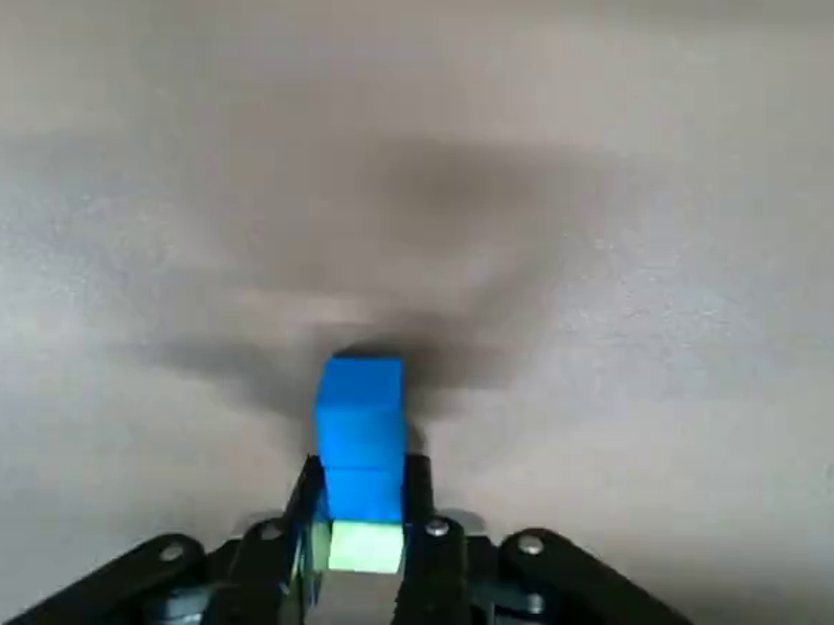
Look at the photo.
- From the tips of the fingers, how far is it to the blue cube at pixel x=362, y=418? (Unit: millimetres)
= 45
